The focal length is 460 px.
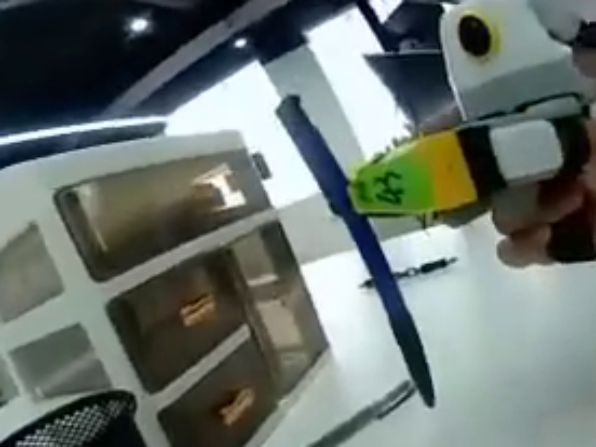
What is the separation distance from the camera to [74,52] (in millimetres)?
3312

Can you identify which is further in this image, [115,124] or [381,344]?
[115,124]

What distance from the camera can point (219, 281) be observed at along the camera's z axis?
12.39 inches

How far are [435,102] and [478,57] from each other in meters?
0.894

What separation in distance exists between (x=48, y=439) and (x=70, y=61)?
3.915m

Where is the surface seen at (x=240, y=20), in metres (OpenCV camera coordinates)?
(-0.394, -1.964, 4.081)

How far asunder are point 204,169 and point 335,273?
1.665 feet

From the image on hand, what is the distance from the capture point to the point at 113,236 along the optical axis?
0.816ft

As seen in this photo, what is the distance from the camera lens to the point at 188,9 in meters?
3.754

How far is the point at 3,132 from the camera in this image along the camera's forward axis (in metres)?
3.580

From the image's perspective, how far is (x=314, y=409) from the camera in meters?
0.325

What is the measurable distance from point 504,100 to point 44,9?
3259 mm

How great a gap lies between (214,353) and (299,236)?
4386mm

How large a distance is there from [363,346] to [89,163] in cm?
29.2

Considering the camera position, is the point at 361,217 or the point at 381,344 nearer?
the point at 361,217

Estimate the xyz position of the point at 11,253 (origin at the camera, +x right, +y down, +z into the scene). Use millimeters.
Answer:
(-183, 12, 256)

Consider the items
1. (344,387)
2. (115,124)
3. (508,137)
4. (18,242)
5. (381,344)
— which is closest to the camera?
(508,137)

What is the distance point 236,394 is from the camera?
0.289 m

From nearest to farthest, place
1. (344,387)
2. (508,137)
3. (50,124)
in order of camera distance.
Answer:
(508,137)
(344,387)
(50,124)

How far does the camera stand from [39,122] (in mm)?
3912

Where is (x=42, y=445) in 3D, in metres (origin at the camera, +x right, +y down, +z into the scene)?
(-0.133, 0.115, 0.193)

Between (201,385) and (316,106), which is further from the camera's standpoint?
(316,106)

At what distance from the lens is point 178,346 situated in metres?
0.259
